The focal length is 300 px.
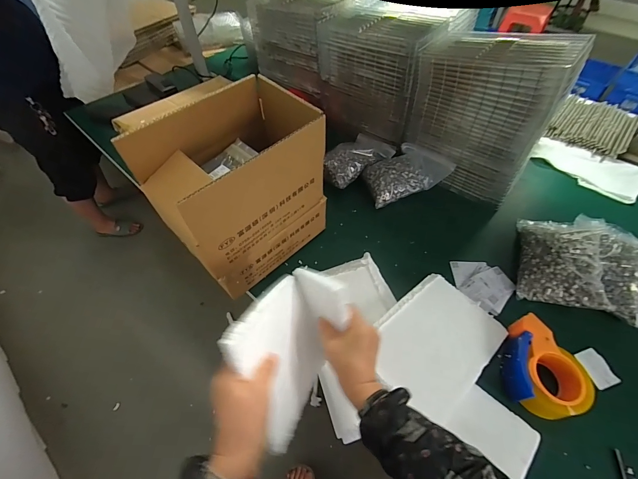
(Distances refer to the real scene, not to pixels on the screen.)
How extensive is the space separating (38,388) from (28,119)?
1.112 metres

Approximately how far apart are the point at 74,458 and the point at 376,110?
1.661 m

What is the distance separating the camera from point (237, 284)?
1.902 feet

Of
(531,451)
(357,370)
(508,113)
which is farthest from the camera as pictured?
(508,113)

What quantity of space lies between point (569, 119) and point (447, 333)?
36.04 inches

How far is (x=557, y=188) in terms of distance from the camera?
0.903 m

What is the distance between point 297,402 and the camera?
39.2 centimetres

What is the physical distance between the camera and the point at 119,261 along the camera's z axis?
168.9cm

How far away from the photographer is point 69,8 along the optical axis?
104.7cm

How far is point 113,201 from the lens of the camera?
184.3cm

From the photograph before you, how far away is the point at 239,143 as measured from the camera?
570 mm

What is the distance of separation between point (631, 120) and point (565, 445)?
1.015 m

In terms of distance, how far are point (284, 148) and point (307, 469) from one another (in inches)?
41.79

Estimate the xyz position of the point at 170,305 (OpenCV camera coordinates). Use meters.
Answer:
(-0.828, 0.369, 1.698)

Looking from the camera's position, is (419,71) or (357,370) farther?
(419,71)

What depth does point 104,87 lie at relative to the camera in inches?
44.71

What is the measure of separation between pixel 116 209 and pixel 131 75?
2.737 ft

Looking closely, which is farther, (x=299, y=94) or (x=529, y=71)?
(x=299, y=94)

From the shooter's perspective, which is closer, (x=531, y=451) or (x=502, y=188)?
(x=531, y=451)

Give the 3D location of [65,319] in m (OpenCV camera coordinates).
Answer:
(-1.264, 0.400, 1.517)

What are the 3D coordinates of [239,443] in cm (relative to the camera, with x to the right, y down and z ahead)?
(-7.3, 18.7, 28.0)

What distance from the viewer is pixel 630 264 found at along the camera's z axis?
631 mm

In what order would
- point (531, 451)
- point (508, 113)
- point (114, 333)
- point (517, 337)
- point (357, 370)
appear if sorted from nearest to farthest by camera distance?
point (357, 370) < point (531, 451) < point (517, 337) < point (508, 113) < point (114, 333)
